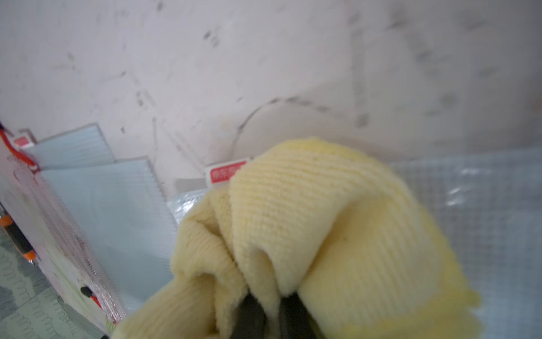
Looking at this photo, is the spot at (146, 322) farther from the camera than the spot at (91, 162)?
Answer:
no
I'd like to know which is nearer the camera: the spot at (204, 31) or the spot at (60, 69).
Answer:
spot at (204, 31)
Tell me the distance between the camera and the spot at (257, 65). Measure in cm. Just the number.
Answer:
7.4
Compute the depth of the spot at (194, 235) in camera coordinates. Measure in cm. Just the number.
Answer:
7.7
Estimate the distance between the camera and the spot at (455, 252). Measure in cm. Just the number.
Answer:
7.1
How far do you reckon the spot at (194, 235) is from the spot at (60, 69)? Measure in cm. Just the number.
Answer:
14.4
